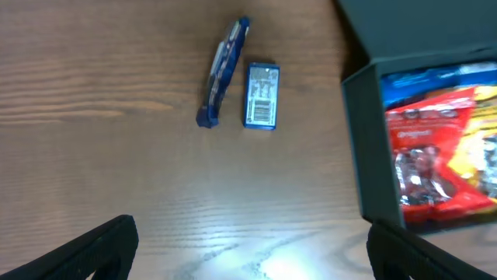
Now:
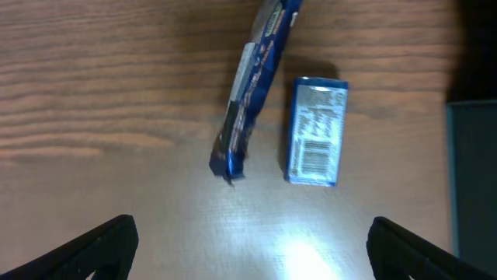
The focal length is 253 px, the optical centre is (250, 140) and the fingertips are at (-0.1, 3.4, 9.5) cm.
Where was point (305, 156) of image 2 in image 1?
[255, 110]
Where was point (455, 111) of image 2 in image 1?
[346, 87]
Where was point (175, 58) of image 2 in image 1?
[175, 55]
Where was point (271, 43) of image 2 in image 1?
[233, 43]
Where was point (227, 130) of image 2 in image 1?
[208, 92]
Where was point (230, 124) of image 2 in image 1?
[209, 88]
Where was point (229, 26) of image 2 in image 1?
[209, 35]
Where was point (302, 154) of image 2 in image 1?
[253, 108]
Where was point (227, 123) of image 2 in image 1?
[208, 88]
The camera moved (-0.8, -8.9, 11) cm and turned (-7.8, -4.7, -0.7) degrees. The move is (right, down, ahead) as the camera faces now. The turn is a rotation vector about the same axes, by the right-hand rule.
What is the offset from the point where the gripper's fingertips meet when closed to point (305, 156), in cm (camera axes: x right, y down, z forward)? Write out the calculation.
Match in image 1: (255, 110)
Lens distortion: small
With the camera's turn undone = (255, 110) rotated by (7.8, 4.7, 0.7) degrees = (277, 74)
Disparity in y = 74 − 156 = -82 px
Pixels from centre = 74 − 140 = -66 px
Depth = (focal length × move down − pixels from centre × move ahead) ÷ disparity = (253 × (-8.9) − (-66) × 11) ÷ (-82) = (-2251.7 − (-726)) ÷ (-82) = -1525.7 ÷ (-82) = 18.6 cm
Right of the camera = (x − centre x) × depth ÷ focal length = (305 − 250) × 18.6 ÷ 253 = 4.0 cm
Down from the camera = (y − centre y) × depth ÷ focal length = (156 − 140) × 18.6 ÷ 253 = 1.2 cm
From the fingertips = (right, down, depth) − fingertips = (4.0, 1.2, 18.6) − (-0.1, 3.4, 9.5) = (4.1, -2.2, 9.1) cm
Would the fingertips close on that exact spot? no
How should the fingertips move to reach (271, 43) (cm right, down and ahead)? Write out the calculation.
Match in image 1: (233, 43)
Lens distortion: small
With the camera's turn undone = (233, 43) rotated by (7.8, 4.7, 0.7) degrees = (255, 1)
Disparity in y = 1 − 43 = -42 px
Pixels from centre = 1 − 140 = -139 px
Depth = (focal length × move down − pixels from centre × move ahead) ÷ disparity = (253 × (-8.9) − (-139) × 11) ÷ (-42) = (-2251.7 − (-1529)) ÷ (-42) = -722.7 ÷ (-42) = 17.2 cm
Right of the camera = (x − centre x) × depth ÷ focal length = (271 − 250) × 17.2 ÷ 253 = 1.4 cm
Down from the camera = (y − centre y) × depth ÷ focal length = (43 − 140) × 17.2 ÷ 253 = -6.6 cm
From the fingertips = (right, down, depth) − fingertips = (1.4, -6.6, 17.2) − (-0.1, 3.4, 9.5) = (1.5, -10.0, 7.7) cm
Would the fingertips close on that exact spot? no
